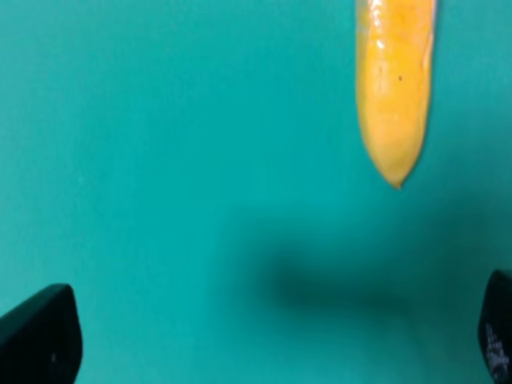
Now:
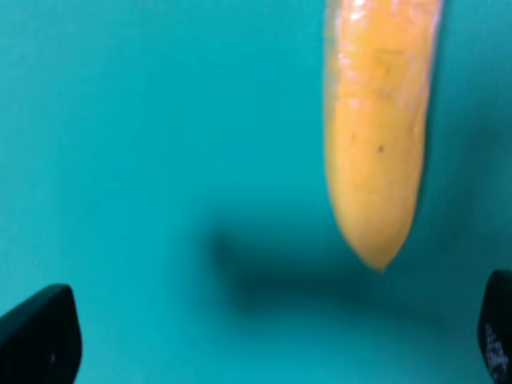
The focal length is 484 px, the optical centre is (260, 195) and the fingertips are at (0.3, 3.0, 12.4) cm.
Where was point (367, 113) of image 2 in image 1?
[390, 51]
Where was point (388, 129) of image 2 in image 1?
[405, 64]
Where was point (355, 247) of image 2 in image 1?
[379, 162]
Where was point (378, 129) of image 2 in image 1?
[398, 63]
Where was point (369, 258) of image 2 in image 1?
[389, 173]
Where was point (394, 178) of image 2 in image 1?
[409, 101]
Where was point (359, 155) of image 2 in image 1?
[384, 83]
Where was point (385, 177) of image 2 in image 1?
[403, 100]
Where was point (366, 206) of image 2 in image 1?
[389, 124]
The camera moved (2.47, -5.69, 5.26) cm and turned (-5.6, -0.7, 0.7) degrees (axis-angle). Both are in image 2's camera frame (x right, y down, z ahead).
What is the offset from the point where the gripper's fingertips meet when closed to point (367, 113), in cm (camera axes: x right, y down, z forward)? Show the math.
Same point in image 1: (390, 51)
Lens distortion: small
Without the rotation = (390, 51) rotated by (5.6, 0.7, -0.7) degrees = (399, -5)
Parallax in y = -5 - 113 = -118 px
Pixels from centre = -5 - 195 = -200 px
Depth = (focal length · move down - pixels from centre · move ahead) / parallax = (484 · (-5.69) - (-200) · 5.26) / (-118) = (-2753.96 - (-1052)) / (-118) = -1701.96 / (-118) = 14.4 cm
Right of the camera = (x - centre x) · depth / focal length = (367 - 260) · 14.4 / 484 = 3.2 cm
Down from the camera = (y - centre y) · depth / focal length = (113 - 195) · 14.4 / 484 = -2.4 cm
Offset = (right, down, depth) - fingertips = (3.2, -2.4, 14.4) - (0.3, 3.0, 12.4) = (2.9, -5.4, 2.0) cm
Between the fingers? no
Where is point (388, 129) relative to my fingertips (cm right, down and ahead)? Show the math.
Same point in image 1: (405, 64)
Lens distortion: small
Without the rotation = (405, 64) rotated by (5.6, 0.7, -0.7) degrees = (414, 9)
Parallax in y = 9 - 129 = -120 px
Pixels from centre = 9 - 195 = -186 px
Depth = (focal length · move down - pixels from centre · move ahead) / parallax = (484 · (-5.69) - (-186) · 5.26) / (-120) = (-2753.96 - (-978.36)) / (-120) = -1775.6 / (-120) = 14.8 cm
Right of the camera = (x - centre x) · depth / focal length = (388 - 260) · 14.8 / 484 = 3.9 cm
Down from the camera = (y - centre y) · depth / focal length = (129 - 195) · 14.8 / 484 = -2.0 cm
Offset = (right, down, depth) - fingertips = (3.9, -2.0, 14.8) - (0.3, 3.0, 12.4) = (3.6, -5.0, 2.4) cm
Between the fingers? no
